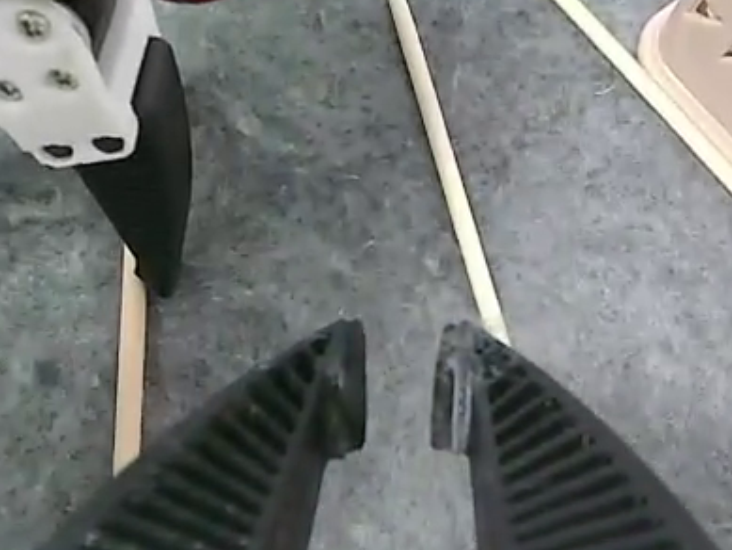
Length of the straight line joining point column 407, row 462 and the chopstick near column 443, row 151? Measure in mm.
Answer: 85 millimeters
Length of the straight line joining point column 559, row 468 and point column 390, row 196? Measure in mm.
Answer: 139 millimeters
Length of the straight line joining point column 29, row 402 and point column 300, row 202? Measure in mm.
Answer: 81 millimeters
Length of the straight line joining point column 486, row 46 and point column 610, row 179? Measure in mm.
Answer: 55 millimeters
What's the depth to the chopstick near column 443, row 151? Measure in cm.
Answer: 23.6 centimeters
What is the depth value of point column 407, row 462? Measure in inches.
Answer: 8.4 inches
